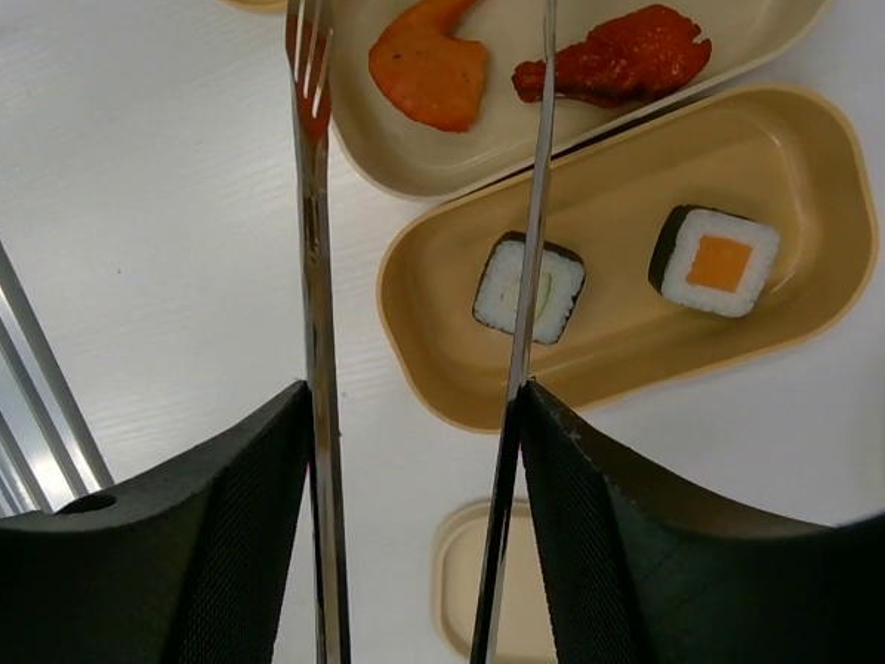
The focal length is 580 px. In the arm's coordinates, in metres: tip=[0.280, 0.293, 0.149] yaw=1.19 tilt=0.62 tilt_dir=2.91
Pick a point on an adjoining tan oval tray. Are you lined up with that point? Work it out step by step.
Adjoining tan oval tray: pixel (768, 154)
Going straight down, the gripper lands at: (445, 284)
Gap right in the image ≈ 0.136 m
Gap up in the image ≈ 0.061 m
Image right, in the arm's axes = (cos(yaw), sin(yaw)) = (cos(1.19), sin(1.19)) = (0.372, 0.928)
Image up, in the arm's axes = (-sin(yaw), cos(yaw)) = (-0.928, 0.372)
Move = gap right × image right + gap up × image up = 0.136 × (0.372, 0.928) + 0.061 × (-0.928, 0.372) = (-0.006, 0.149) m
Goal = tip + move = (0.280, 0.293) + (-0.006, 0.149) = (0.274, 0.442) m
Length of the move = √((-0.006)² + 0.149²) = 0.149 m
Lined up (within 0.02 m)? 0.149 ≥ 0.02, so no
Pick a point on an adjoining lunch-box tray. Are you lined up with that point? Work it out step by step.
Adjoining lunch-box tray: pixel (755, 5)
Going straight down, the gripper lands at: (445, 284)
Gap right in the image ≈ 0.122 m
Gap up in the image ≈ 0.119 m
Image right, in the arm's axes = (cos(yaw), sin(yaw)) = (cos(1.19), sin(1.19)) = (0.372, 0.928)
Image up, in the arm's axes = (-sin(yaw), cos(yaw)) = (-0.928, 0.372)
Move = gap right × image right + gap up × image up = 0.122 × (0.372, 0.928) + 0.119 × (-0.928, 0.372) = (-0.065, 0.157) m
Goal = tip + move = (0.280, 0.293) + (-0.065, 0.157) = (0.215, 0.450) m
Length of the move = √((-0.065)² + 0.157²) = 0.170 m
Lined up (within 0.02 m)? 0.170 ≥ 0.02, so no
